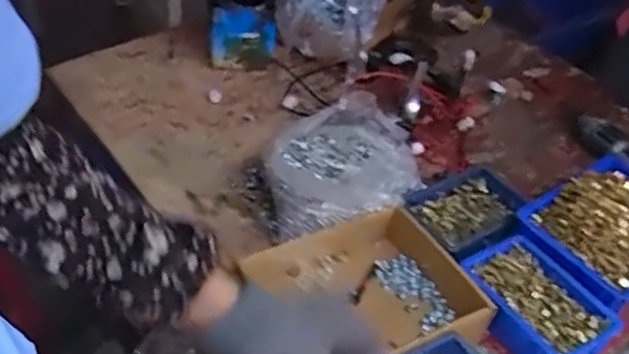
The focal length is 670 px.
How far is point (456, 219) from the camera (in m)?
0.787
